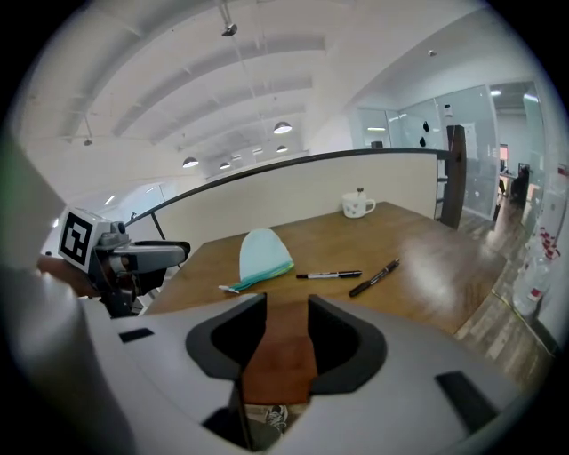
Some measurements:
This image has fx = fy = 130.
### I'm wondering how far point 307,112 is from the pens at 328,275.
Roughly 468.8 cm in a straight line.

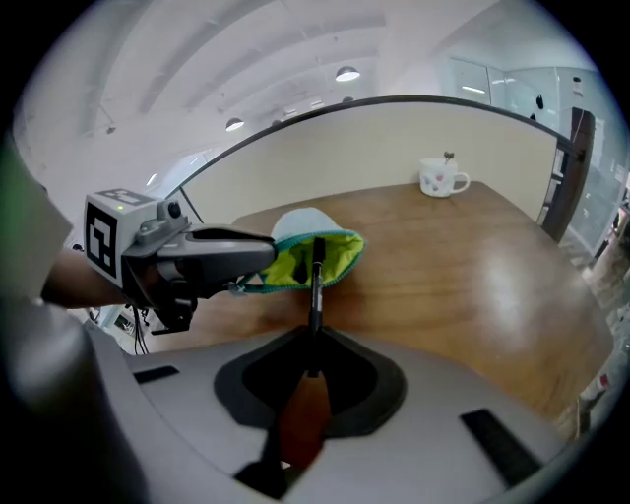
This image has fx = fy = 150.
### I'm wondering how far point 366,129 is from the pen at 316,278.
Roughly 45.5 cm in a straight line.

